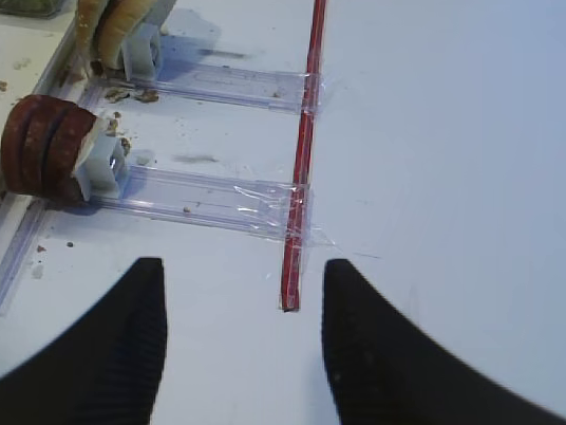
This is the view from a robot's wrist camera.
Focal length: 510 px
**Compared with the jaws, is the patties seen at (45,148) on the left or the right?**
Left

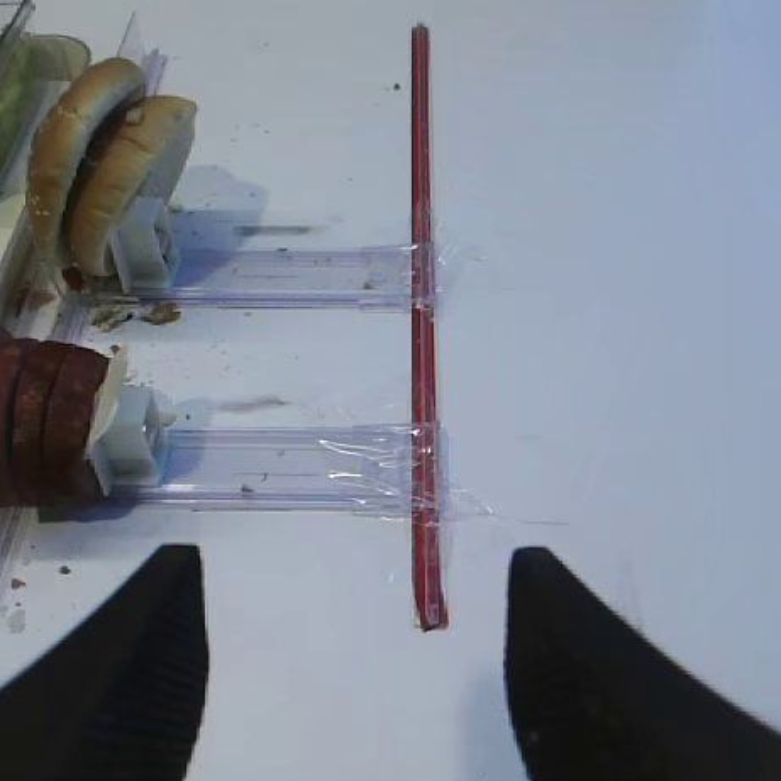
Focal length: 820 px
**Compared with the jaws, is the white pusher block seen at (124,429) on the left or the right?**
Left

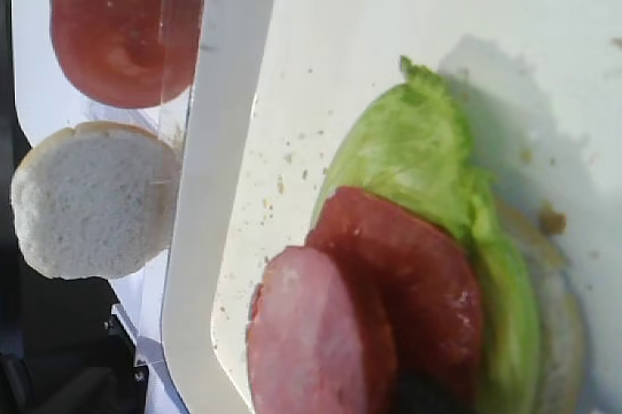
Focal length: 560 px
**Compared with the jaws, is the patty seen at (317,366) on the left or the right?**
Right

